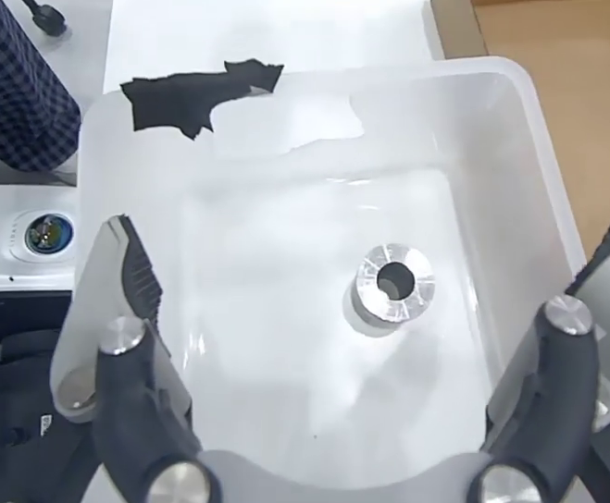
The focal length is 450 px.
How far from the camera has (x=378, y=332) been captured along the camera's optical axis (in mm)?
255

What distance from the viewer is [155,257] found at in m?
0.261

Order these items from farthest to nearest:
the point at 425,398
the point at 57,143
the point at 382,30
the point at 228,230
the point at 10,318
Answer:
the point at 57,143 → the point at 10,318 → the point at 382,30 → the point at 228,230 → the point at 425,398

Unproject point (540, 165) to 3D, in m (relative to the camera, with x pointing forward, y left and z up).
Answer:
(0.173, -0.097, 0.035)

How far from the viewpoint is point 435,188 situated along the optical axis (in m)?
0.270

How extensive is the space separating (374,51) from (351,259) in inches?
6.02

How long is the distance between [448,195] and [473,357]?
9.7cm

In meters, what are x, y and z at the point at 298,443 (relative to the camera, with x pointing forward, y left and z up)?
(0.245, 0.004, -0.100)

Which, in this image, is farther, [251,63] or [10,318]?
[10,318]

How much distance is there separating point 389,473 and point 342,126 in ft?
0.595

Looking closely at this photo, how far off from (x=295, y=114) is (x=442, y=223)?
11.6cm

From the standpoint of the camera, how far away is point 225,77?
18.4 cm

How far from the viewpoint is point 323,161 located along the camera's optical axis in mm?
257

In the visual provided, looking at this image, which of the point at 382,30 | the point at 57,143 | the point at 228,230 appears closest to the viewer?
the point at 228,230

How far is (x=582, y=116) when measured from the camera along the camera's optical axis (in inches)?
10.77

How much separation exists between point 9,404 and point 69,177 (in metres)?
0.443

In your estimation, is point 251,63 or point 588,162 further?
point 588,162

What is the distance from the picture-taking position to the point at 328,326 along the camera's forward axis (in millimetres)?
257

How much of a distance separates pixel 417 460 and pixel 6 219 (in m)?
0.523

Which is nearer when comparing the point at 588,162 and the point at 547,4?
the point at 588,162

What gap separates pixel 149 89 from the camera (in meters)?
0.185

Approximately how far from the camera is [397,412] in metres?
0.244

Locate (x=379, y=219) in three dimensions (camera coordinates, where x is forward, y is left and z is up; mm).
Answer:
(269, -43, 19)
